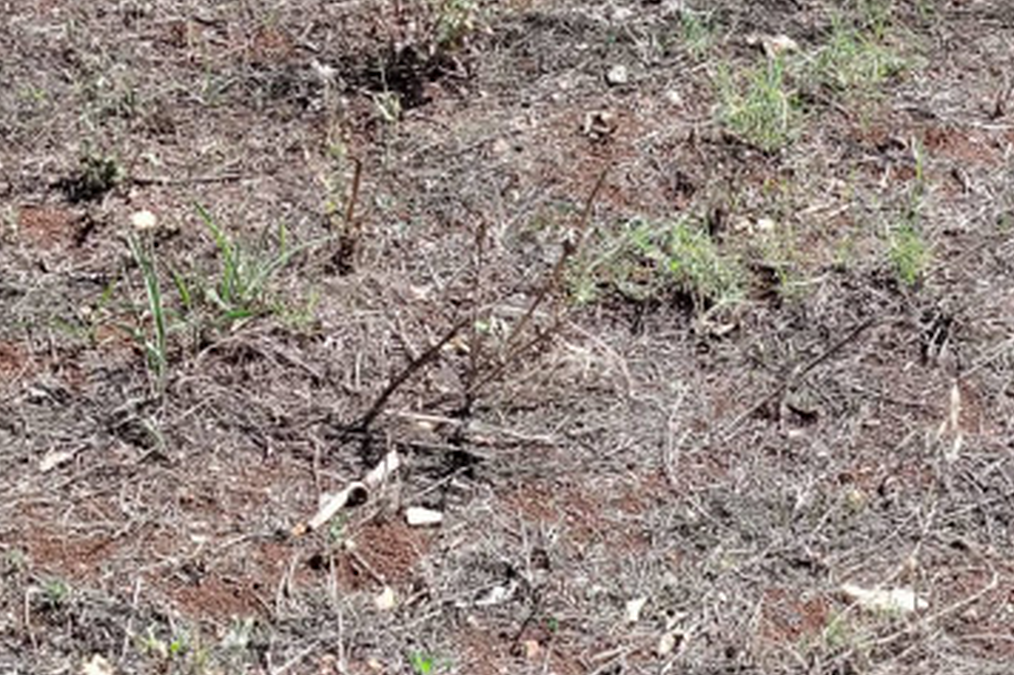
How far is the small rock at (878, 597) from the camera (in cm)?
321.3
